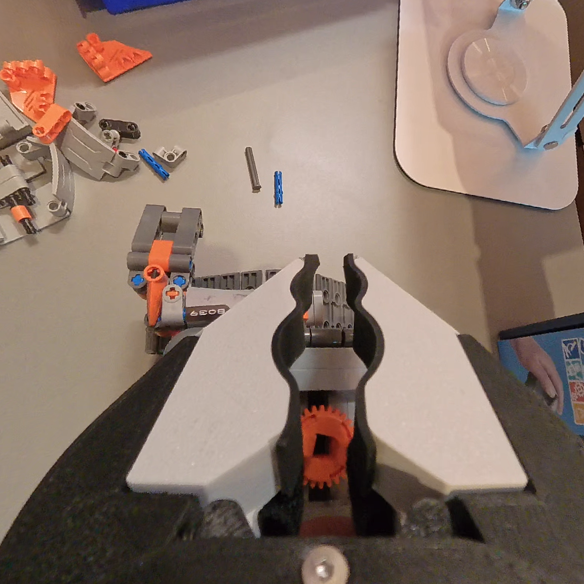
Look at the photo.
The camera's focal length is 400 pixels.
Is pixel x=329, y=384 more in the foreground than pixel x=184, y=239? Reply YES or NO.
YES.
Distance, pixel x=193, y=474 to pixel x=13, y=197, in mm?
250 mm.
Which of the two, pixel x=494, y=70 or pixel x=13, y=197, is further from the camera?
Pixel x=494, y=70.
Along the camera's viewing axis, how much farther is pixel x=484, y=173 than pixel x=79, y=110, in mm?
46 mm.
Say whether pixel x=193, y=474 is located less than 140 mm from the camera that shot this. Reply YES or NO.
YES.
I'd like to know the distance between pixel x=184, y=239 and pixel x=494, y=70. In mm, please.
310 mm.
How far is pixel x=484, y=173 located from pixel x=329, y=384, in mm?
253 mm.
